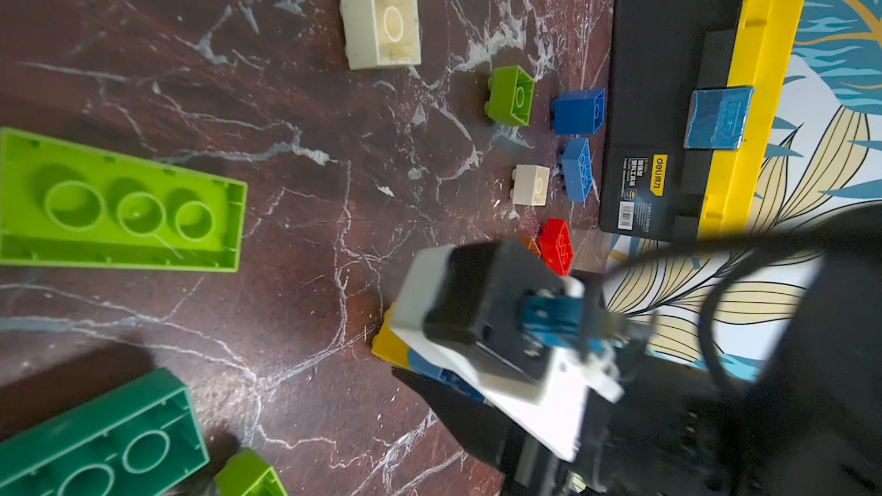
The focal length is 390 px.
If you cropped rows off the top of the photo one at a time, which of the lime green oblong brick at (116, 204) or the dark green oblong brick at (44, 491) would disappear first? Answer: The lime green oblong brick.
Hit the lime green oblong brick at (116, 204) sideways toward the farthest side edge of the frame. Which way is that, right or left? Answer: Right.
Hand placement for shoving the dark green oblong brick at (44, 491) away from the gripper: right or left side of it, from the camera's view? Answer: Right.
